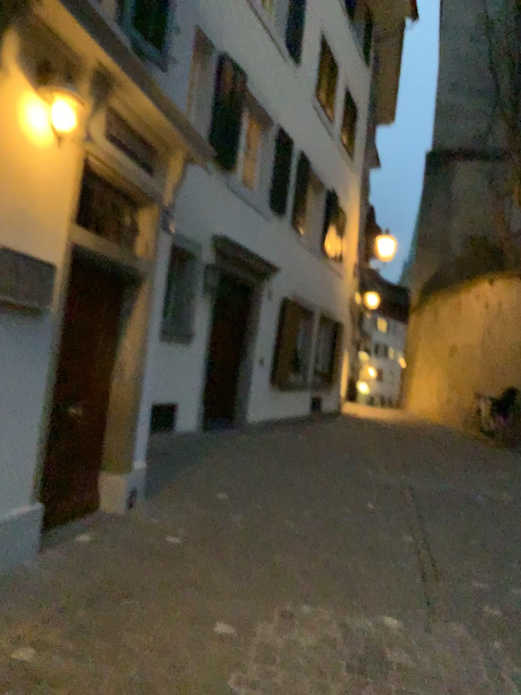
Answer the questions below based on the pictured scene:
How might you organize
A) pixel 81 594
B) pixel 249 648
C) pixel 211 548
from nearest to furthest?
1. pixel 249 648
2. pixel 81 594
3. pixel 211 548

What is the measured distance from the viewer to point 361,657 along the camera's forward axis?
2.83 m

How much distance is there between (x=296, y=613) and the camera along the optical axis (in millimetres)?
3203

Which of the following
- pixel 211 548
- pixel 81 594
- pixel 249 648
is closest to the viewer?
pixel 249 648

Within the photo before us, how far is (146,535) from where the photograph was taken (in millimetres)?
4113

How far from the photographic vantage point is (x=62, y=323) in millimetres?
3684

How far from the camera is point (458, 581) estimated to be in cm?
399

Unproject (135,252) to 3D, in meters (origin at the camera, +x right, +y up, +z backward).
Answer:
(-0.97, 0.68, -4.57)

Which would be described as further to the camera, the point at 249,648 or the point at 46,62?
the point at 46,62

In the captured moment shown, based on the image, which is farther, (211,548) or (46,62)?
(211,548)

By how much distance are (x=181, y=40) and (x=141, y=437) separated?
10.3 ft

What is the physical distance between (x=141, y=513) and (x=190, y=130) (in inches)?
120

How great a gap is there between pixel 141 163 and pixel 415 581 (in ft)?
11.4

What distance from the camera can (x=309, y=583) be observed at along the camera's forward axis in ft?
12.0

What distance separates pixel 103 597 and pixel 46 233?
199 centimetres

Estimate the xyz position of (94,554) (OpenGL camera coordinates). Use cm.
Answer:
(-102, -133, -364)

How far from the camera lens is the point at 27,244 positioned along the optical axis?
3115 millimetres

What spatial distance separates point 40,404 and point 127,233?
1.61 meters

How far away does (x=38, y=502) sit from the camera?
351cm

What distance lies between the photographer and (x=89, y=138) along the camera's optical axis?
350 centimetres

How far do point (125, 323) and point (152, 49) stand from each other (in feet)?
6.58

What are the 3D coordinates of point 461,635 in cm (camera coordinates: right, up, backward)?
(110, -161, -320)
